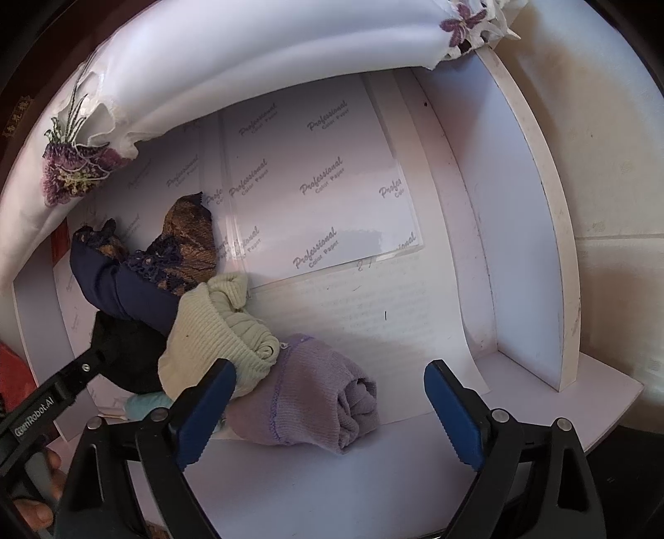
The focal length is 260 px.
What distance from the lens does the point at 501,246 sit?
132mm

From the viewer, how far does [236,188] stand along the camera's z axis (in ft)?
0.54

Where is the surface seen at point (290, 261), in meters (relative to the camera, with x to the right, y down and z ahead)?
(-0.025, -0.014, 0.166)

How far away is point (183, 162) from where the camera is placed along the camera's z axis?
0.17 m

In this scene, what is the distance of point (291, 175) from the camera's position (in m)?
0.16

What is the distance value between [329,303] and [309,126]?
0.12 metres

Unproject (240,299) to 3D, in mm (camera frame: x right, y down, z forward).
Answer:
(-56, 11, 155)

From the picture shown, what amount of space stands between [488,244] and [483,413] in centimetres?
12.0

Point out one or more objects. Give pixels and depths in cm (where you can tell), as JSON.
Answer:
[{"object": "white embroidered cloth", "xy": [249, 62]}, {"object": "white side wall", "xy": [527, 249]}, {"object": "white shelf floor", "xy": [374, 477]}, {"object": "lilac knit roll", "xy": [316, 398], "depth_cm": 13.0}, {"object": "cream knit roll", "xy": [216, 332], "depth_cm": 13.2}]

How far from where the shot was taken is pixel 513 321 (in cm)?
13.8

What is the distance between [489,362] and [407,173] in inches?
5.83

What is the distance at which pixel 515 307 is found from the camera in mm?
132

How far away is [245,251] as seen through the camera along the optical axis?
168 millimetres

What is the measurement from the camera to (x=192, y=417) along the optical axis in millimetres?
69

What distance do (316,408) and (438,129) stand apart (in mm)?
197
